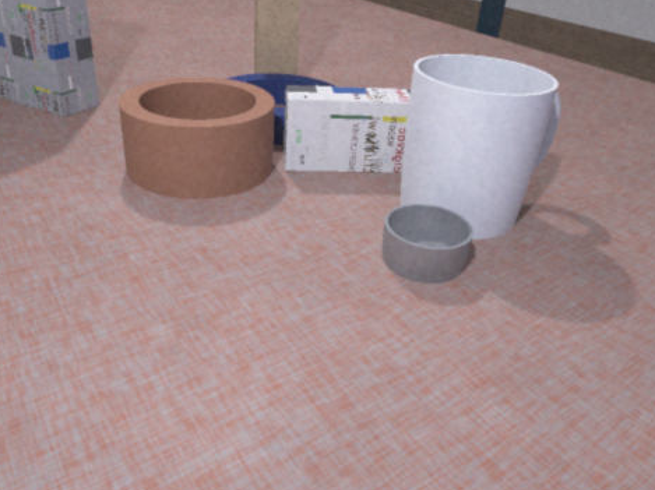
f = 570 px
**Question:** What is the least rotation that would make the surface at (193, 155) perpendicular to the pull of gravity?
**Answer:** 90 deg

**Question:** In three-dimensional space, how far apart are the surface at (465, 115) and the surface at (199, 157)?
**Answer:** 0.158 m

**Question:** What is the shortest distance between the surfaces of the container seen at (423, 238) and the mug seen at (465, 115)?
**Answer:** 0.007 m

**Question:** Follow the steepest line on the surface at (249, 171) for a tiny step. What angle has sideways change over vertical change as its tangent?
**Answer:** 0 deg

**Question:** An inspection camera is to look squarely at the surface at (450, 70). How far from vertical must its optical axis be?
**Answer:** 90 deg

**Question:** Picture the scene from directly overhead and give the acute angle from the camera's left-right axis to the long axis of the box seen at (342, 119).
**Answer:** 6 deg

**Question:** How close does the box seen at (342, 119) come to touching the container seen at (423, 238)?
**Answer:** 0.086 m

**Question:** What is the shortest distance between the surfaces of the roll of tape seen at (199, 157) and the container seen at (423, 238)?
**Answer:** 0.101 m

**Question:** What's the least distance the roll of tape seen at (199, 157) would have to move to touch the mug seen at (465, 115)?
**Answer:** 0.088 m

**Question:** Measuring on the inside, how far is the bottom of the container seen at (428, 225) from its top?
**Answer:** 0.017 m

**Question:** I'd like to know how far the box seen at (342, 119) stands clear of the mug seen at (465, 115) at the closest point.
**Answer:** 0.012 m

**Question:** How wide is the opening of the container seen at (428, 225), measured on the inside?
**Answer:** 0.044 m

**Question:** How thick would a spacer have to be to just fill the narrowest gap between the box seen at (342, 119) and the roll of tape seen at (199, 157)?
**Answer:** 0.009 m

